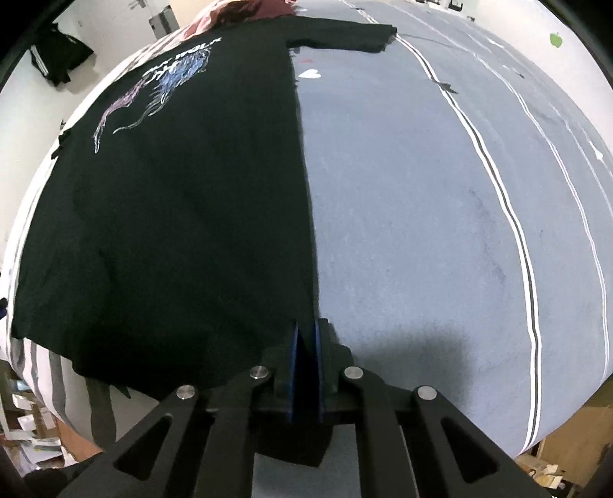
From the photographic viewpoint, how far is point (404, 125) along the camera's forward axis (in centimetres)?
15.9

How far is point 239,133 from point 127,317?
163 mm

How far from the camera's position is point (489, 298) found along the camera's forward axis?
0.114 m

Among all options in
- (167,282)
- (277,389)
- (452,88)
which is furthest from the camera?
(452,88)

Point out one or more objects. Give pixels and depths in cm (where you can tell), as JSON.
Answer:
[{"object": "cover", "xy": [422, 230], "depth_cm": 13.1}, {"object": "black jacket", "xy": [58, 58]}]

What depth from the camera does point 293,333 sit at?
0.103m

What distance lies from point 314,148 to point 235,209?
73mm

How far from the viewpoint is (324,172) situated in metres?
0.149

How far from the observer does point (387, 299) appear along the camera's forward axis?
12.2cm

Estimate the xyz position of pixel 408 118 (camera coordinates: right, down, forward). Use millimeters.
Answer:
(87, -127, 161)

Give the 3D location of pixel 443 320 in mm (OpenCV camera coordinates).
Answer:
(77, 31, 114)

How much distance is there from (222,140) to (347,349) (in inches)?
6.94

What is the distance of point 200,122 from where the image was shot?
0.576 ft

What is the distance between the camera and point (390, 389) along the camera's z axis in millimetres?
73

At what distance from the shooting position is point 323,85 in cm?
18.3

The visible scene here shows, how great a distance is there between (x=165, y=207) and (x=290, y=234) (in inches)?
3.93

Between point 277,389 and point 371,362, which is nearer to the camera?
point 277,389
